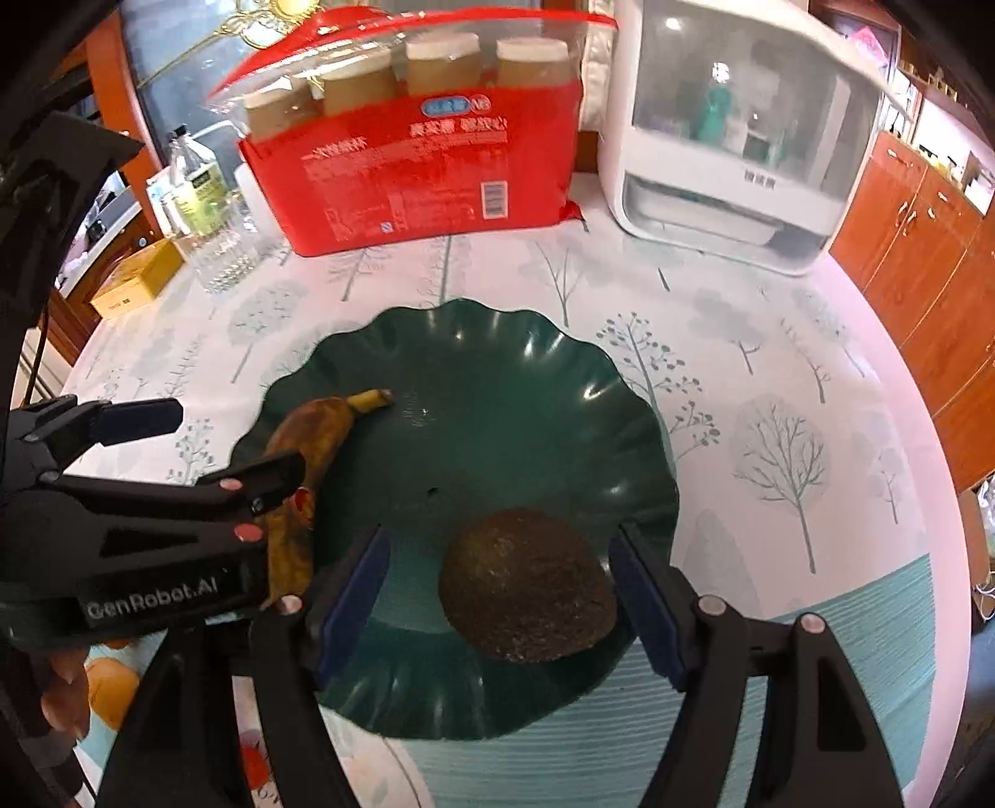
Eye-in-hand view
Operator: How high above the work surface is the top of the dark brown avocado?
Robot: 2.3 inches
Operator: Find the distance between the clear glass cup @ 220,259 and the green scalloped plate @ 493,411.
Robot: 14.3 inches
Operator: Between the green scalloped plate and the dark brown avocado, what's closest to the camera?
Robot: the dark brown avocado
